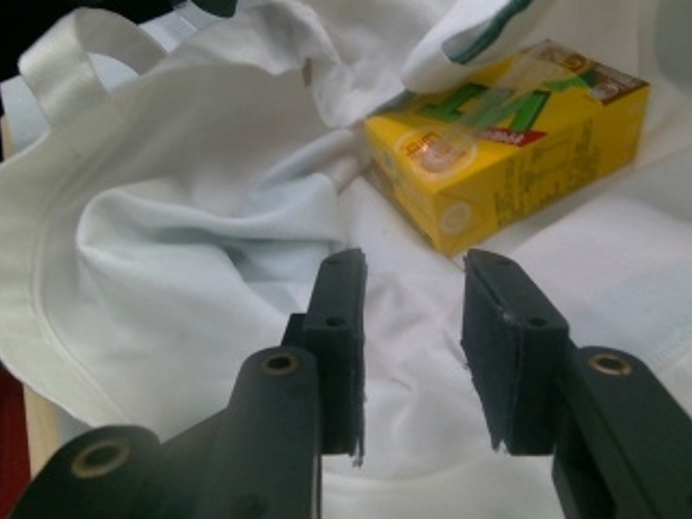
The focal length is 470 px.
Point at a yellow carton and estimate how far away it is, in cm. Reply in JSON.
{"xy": [556, 126], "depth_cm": 18.6}
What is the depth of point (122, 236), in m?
0.169
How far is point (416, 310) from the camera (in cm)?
17.7
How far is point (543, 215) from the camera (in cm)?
20.9
